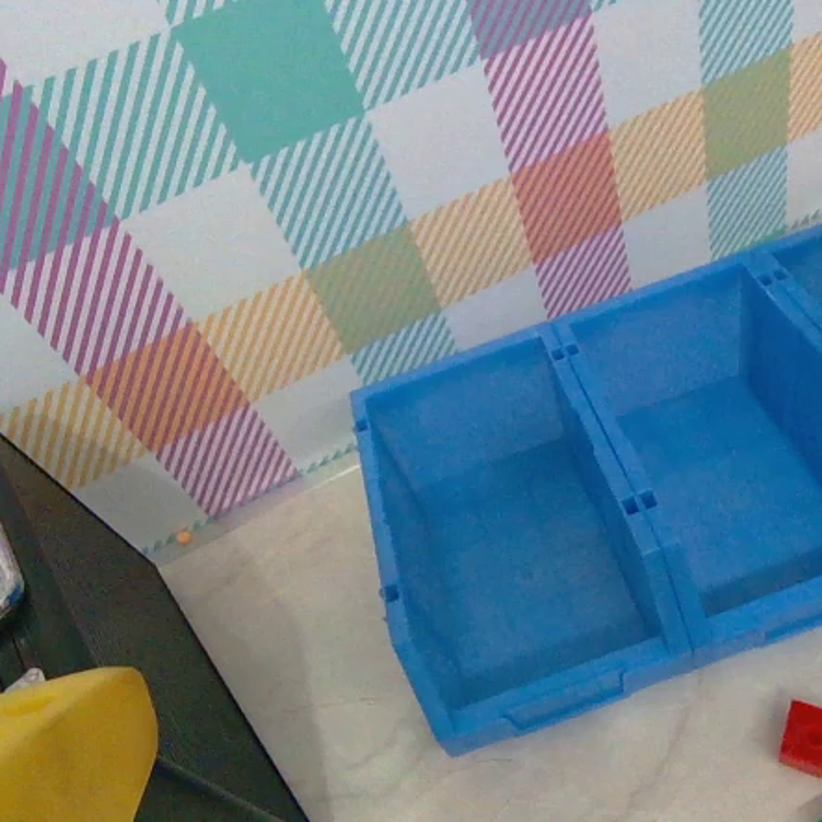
Is the black case at pixel (102, 587) sitting left or right of the fingertips?
A: left
B: right
Answer:
A
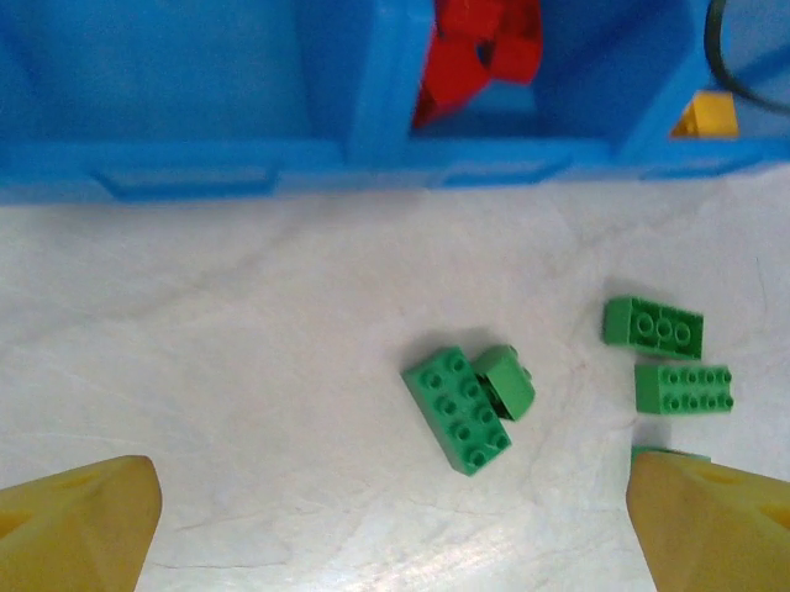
Is the green brick at pixel (457, 411) sitting left or right of the fingertips?
A: left
B: right
Answer:
B
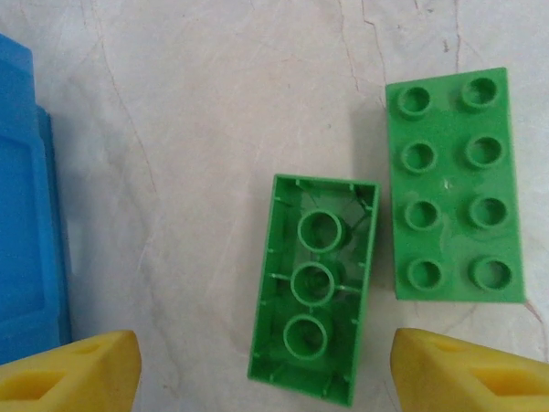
Is the blue tray at pixel (11, 240) sitting left or right of the fingertips?
A: right
B: left
Answer:
B
